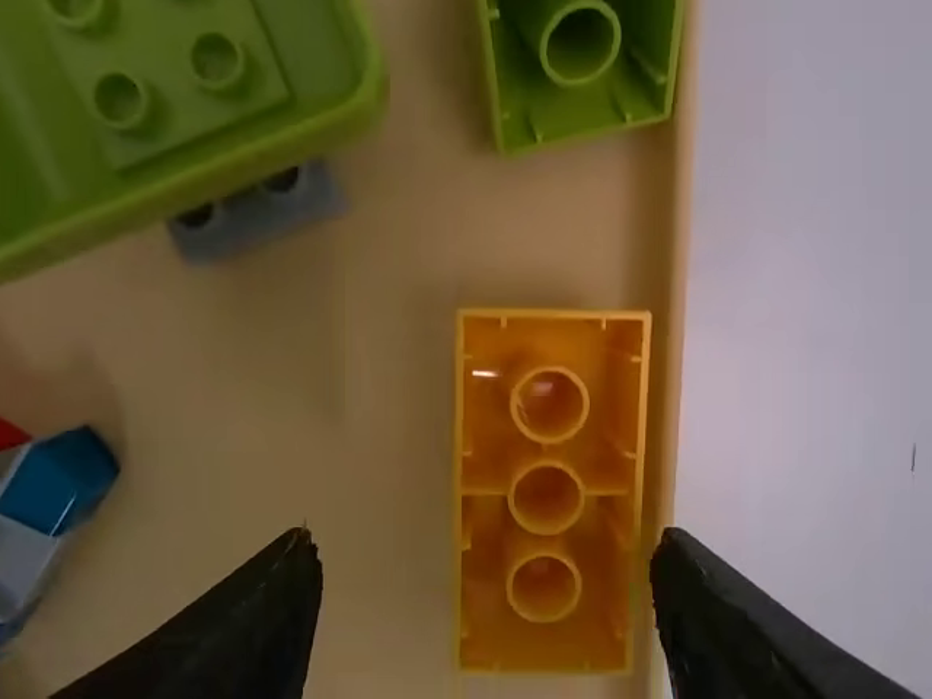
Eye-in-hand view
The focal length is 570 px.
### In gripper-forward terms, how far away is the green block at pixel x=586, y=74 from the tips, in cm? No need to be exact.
4 cm forward.

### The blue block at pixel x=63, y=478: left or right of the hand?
Left for the blue block at pixel x=63, y=478.

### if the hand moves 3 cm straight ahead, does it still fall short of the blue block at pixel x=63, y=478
No.

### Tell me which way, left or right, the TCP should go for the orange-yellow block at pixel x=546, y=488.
My answer: right.

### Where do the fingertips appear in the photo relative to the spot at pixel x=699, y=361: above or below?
In the photo, the fingertips are below the spot at pixel x=699, y=361.

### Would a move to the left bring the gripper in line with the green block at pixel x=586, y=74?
No.

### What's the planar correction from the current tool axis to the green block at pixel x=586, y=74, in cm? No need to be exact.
You'd move 2 cm right and 7 cm up.

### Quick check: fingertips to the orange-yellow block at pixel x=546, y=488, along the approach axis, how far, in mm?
Looks like 9 mm.

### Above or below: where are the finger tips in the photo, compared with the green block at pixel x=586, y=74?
In the photo, the finger tips are below the green block at pixel x=586, y=74.

